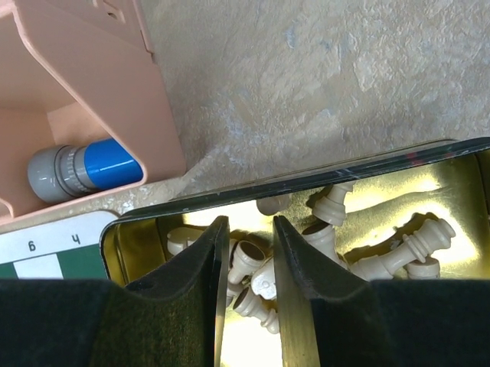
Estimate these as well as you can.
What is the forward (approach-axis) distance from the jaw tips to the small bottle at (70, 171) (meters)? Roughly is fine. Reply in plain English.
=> Only counting the approach direction, the small bottle at (70, 171) is forward of the fingertip plane by 0.03 m.
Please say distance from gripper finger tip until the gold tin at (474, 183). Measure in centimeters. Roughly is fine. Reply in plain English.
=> The gap from the gripper tips to the gold tin at (474, 183) is around 10 cm.
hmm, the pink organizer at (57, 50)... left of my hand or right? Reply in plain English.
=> The lateral correction needed for the pink organizer at (57, 50) is to the left.
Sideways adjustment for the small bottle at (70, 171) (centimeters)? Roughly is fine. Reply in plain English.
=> Measured sideways from the fingers, the position of the small bottle at (70, 171) is 9 cm to the left.
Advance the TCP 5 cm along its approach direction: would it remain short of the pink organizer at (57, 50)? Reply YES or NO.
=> NO
